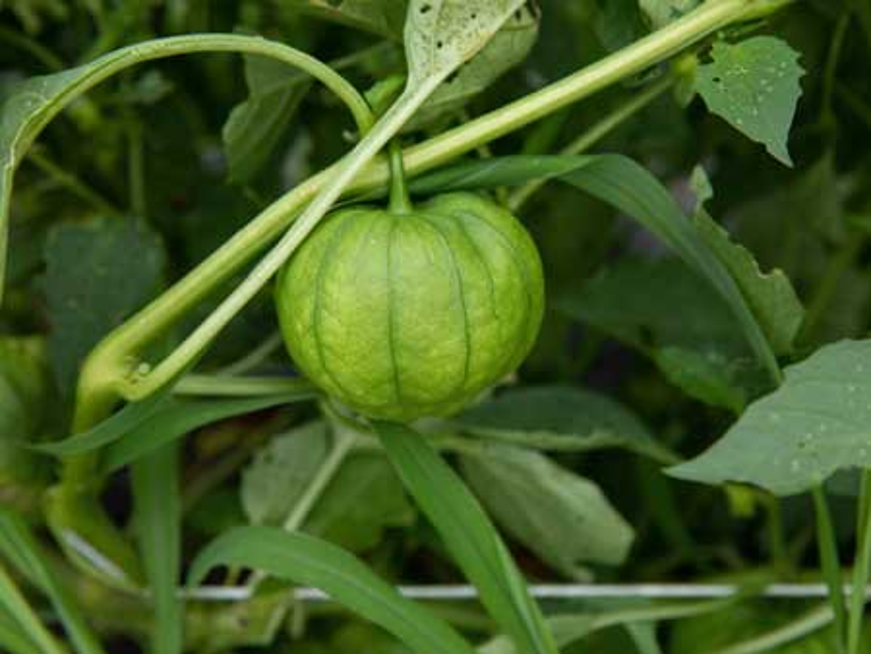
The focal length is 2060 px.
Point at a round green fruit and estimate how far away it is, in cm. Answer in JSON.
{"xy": [413, 304], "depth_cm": 32.9}
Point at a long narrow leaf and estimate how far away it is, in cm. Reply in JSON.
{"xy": [628, 202], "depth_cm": 35.9}
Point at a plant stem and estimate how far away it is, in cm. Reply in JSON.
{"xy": [279, 252], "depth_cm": 33.6}
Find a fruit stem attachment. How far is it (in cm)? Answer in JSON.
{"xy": [397, 182], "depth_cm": 34.1}
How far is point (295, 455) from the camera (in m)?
0.469
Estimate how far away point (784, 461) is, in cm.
31.0
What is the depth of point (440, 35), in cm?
34.1
